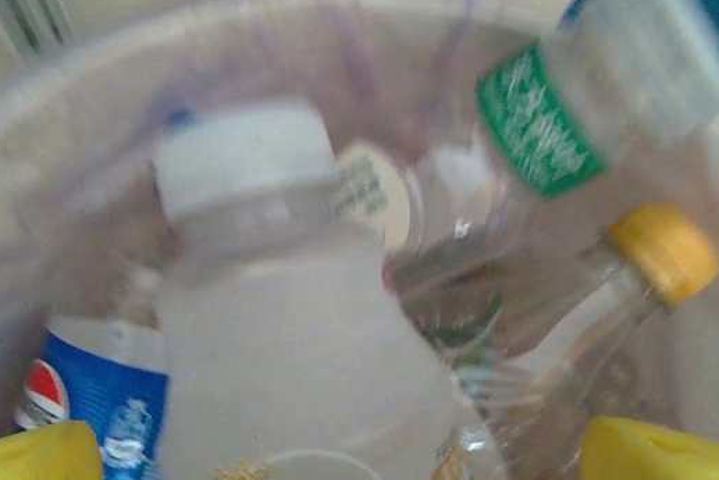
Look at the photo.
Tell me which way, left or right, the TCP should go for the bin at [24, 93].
left
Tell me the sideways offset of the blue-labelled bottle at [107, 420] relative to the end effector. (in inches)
left by 2.3
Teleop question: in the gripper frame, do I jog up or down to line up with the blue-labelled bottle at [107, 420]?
down
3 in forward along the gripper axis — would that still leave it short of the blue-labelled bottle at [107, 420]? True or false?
false
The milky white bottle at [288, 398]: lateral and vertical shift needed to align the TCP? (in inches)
left by 0.4, up by 0.1
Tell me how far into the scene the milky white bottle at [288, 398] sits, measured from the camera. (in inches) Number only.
4.0
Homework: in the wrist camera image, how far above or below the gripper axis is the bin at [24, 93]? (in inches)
up by 1.9
